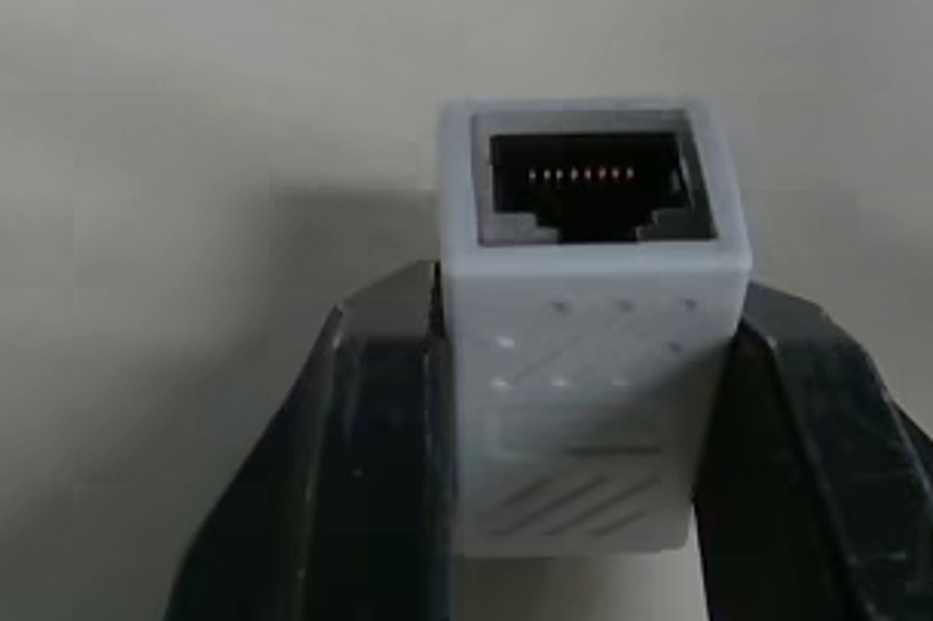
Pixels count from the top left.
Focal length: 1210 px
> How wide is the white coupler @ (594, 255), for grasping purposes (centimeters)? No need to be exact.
2 cm
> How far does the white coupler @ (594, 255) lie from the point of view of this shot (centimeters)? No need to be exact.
8 cm
